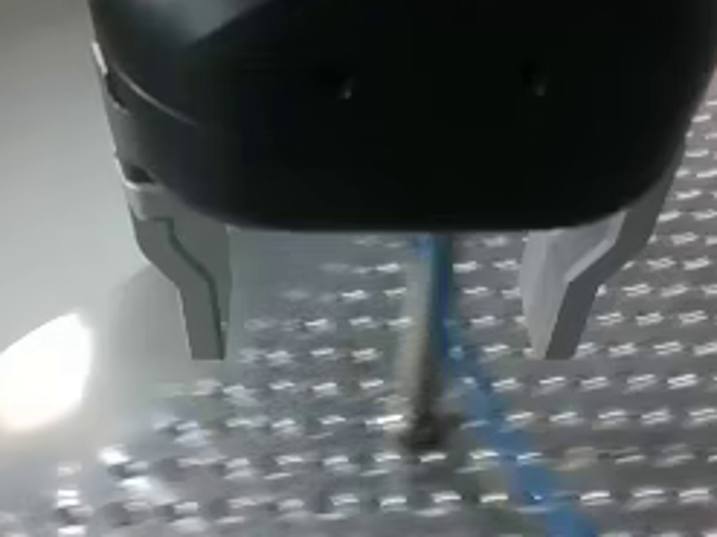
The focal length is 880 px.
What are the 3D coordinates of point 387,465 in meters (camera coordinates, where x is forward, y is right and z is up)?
(0.252, 0.008, -0.057)

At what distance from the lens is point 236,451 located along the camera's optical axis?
252mm

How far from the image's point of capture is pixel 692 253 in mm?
335

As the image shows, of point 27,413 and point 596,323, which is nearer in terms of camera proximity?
point 27,413

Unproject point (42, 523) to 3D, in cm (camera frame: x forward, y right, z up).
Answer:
(23.0, -8.5, -6.8)

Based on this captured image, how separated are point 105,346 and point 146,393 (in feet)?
0.080

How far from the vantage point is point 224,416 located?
26.2cm

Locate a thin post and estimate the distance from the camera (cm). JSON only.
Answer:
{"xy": [422, 355], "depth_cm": 24.0}

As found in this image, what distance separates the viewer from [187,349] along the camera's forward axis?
28.2 centimetres

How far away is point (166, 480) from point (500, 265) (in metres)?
0.145

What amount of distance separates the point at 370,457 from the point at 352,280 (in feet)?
0.253

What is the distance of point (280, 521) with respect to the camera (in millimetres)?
235

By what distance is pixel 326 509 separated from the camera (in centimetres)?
23.9

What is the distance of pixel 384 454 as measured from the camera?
255 millimetres

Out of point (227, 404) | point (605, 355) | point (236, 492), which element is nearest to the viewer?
point (236, 492)

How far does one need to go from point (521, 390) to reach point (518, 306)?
39 mm

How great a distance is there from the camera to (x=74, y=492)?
0.238 meters

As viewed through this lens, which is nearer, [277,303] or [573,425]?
[573,425]
